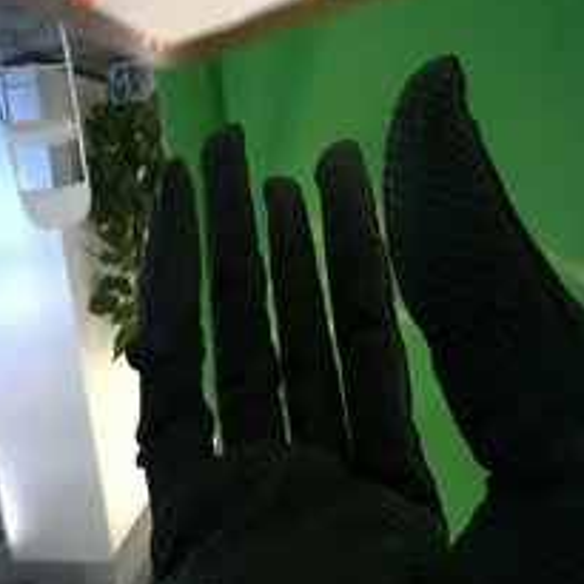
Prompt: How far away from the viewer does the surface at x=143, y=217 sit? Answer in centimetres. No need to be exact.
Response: 289 centimetres

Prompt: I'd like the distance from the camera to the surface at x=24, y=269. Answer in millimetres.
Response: 2430 millimetres

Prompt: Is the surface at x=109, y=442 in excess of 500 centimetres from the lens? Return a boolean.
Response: false

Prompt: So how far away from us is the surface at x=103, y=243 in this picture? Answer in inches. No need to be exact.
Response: 110 inches

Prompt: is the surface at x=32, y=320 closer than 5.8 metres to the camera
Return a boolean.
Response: true

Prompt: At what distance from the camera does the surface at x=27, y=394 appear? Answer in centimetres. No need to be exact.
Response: 257 centimetres

